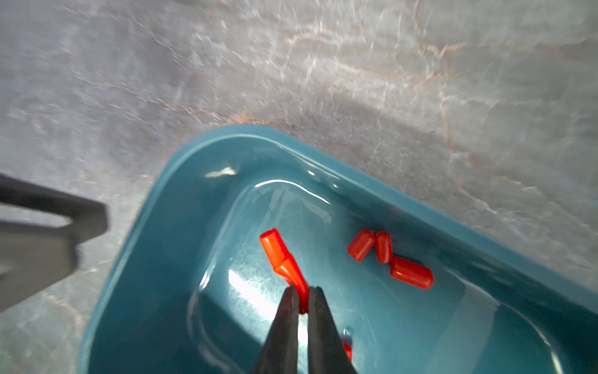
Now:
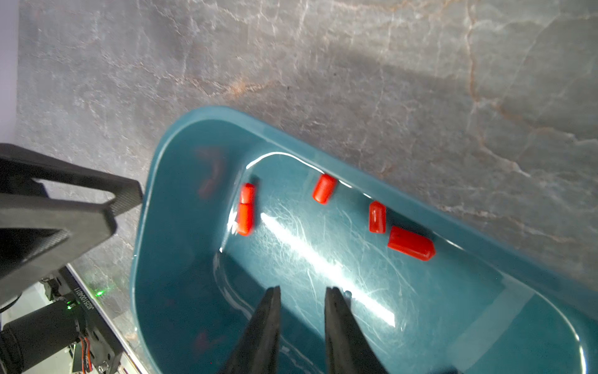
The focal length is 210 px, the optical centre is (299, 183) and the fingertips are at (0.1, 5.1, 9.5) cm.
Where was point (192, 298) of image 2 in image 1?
[158, 356]
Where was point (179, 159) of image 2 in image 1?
[186, 178]
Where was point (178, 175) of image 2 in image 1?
[179, 196]
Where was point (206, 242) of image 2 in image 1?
[184, 281]
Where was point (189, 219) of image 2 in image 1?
[175, 252]
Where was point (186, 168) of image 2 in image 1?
[188, 189]
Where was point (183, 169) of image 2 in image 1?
[185, 190]
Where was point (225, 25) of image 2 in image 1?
[231, 64]
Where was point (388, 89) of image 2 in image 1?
[384, 137]
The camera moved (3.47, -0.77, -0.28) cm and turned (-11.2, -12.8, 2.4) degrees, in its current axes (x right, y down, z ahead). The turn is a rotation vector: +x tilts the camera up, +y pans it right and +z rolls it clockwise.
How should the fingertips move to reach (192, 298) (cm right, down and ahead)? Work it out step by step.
Same point in image 1: (158, 356)
Lens distortion: small
With the camera's turn undone = (158, 356) rotated by (11.2, 12.8, -2.4) degrees = (235, 287)
Disparity in x = 235 − 192 = 43 px
Pixels from centre = 235 − 299 = -64 px
Depth = (focal length × move right − pixels from centre × move ahead) ÷ disparity = (210 × 3.47 − (-64) × (-0.28)) ÷ 43 = (728.7 − 17.92) ÷ 43 = 710.78 ÷ 43 = 16.5 cm
Right of the camera ≈ -8.4 cm
Down from the camera ≈ 8.5 cm
Offset = (right, down, depth) − fingertips = (-8.4, 8.5, 16.5) − (0.1, 5.1, 9.5) = (-8.5, 3.4, 7.0) cm
Is that point where the fingertips would close? no
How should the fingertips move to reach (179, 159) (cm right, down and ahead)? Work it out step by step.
Same point in image 1: (186, 178)
Lens distortion: small
With the camera's turn undone = (186, 178) rotated by (11.2, 12.8, -2.4) degrees = (238, 142)
Disparity in x = 238 − 179 = 59 px
Pixels from centre = 238 − 299 = -61 px
Depth = (focal length × move right − pixels from centre × move ahead) ÷ disparity = (210 × 3.47 − (-61) × (-0.28)) ÷ 59 = (728.7 − 17.08) ÷ 59 = 711.62 ÷ 59 = 12.1 cm
Right of the camera = (x − centre x) × depth ÷ focal length = (179 − 299) × 12.1 ÷ 210 = -6.9 cm
Down from the camera = (y − centre y) × depth ÷ focal length = (159 − 183) × 12.1 ÷ 210 = -1.4 cm
Offset = (right, down, depth) − fingertips = (-6.9, -1.4, 12.1) − (0.1, 5.1, 9.5) = (-7.0, -6.5, 2.6) cm
Is that point where the fingertips would close? no
